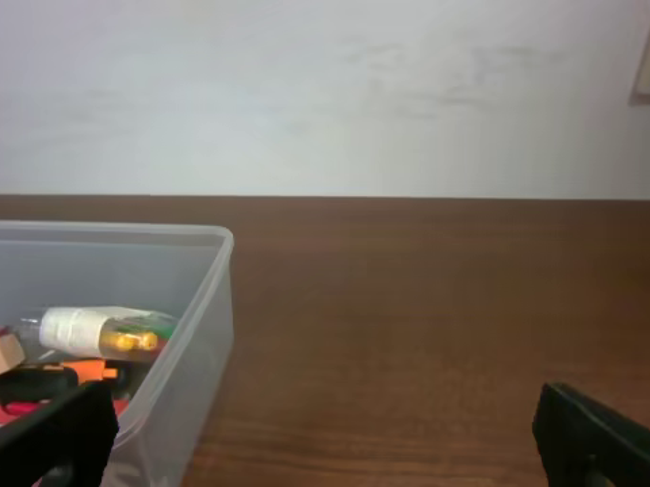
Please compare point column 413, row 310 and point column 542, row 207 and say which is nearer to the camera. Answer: point column 413, row 310
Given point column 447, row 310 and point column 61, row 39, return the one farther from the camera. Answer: point column 61, row 39
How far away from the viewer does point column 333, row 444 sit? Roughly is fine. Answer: 281 mm
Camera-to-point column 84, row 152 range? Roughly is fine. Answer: 622 mm
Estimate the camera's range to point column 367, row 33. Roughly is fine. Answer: 523 mm
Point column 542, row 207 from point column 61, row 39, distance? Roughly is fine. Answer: 659 mm
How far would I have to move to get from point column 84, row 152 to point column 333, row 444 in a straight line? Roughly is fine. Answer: 554 mm
